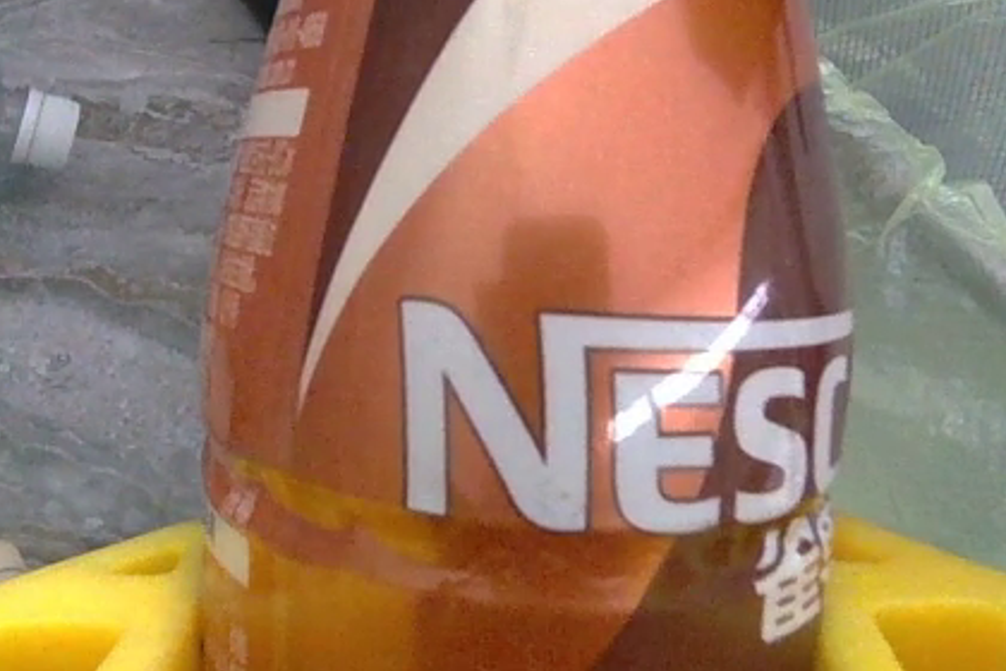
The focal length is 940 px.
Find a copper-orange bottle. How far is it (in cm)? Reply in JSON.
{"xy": [532, 324], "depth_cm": 5.6}
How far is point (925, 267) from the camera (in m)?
0.157
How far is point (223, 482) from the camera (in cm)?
6.6
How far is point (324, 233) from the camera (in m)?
0.061
